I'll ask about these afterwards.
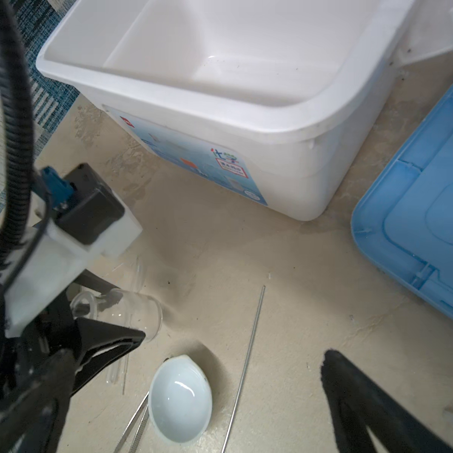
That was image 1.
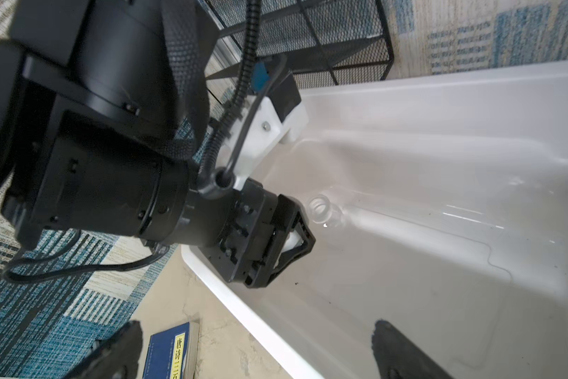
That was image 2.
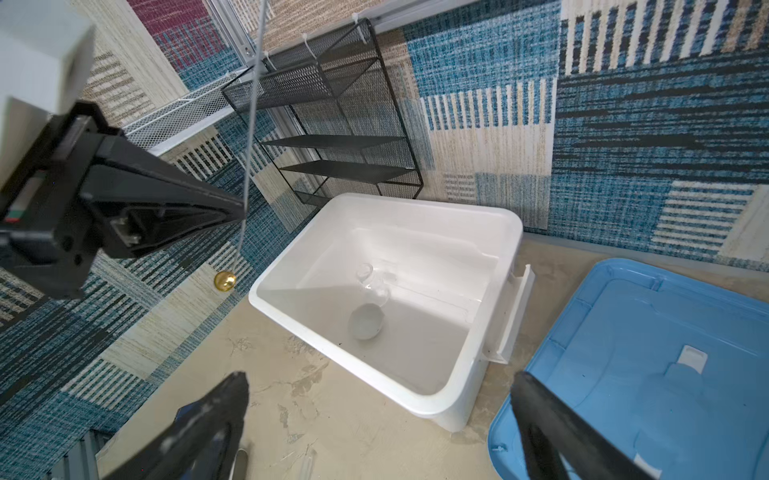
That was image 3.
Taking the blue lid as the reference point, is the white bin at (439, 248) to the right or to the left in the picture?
Left.
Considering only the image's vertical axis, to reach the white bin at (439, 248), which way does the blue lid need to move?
Up.
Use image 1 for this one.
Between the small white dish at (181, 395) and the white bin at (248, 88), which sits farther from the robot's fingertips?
The white bin.
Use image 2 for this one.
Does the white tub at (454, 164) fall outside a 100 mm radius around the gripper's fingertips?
Yes.
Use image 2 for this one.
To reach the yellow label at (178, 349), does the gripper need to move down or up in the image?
Down.
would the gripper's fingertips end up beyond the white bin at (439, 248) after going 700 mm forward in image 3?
Yes.
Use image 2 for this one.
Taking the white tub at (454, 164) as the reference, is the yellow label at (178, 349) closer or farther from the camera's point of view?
Farther.
